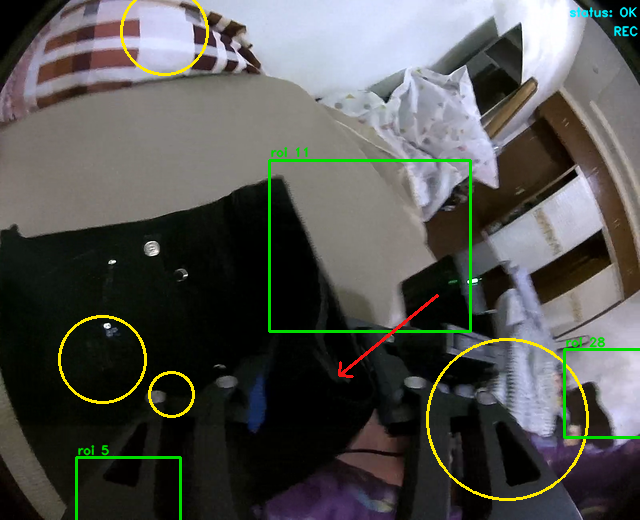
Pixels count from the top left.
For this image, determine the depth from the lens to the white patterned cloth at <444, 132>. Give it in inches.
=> 30.3 in
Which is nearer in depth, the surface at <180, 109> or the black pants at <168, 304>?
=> the black pants at <168, 304>
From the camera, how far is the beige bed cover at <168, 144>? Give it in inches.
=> 8.5 in
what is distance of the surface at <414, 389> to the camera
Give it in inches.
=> 3.0 in
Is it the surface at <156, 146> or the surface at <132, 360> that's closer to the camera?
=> the surface at <132, 360>
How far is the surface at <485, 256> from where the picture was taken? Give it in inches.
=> 111.9 in
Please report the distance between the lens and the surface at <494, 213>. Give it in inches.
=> 119.5 in
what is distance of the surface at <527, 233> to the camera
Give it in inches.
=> 104.9 in
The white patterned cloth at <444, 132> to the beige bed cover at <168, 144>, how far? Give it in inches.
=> 37.3 in
